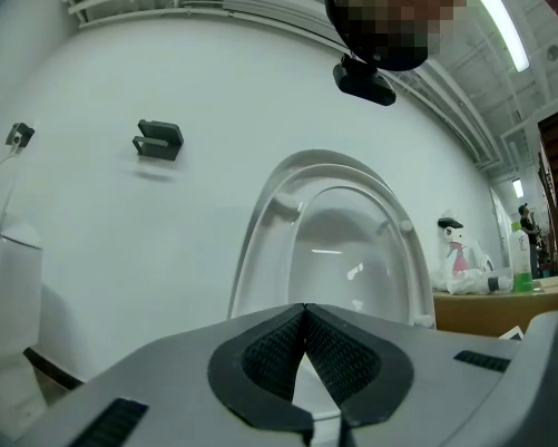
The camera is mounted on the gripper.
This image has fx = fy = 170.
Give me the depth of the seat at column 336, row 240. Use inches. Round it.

It's roughly 13 inches from the lens.

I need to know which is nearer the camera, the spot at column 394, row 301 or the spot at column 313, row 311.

Going with the spot at column 313, row 311.

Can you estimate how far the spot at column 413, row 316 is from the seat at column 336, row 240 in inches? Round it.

9 inches

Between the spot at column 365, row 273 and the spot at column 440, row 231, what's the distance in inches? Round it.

Roughly 47 inches.

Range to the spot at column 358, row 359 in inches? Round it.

Estimated at 2 inches.

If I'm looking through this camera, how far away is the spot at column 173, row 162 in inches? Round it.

24 inches from the camera.

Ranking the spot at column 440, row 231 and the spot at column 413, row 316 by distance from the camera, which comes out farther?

Farther: the spot at column 440, row 231

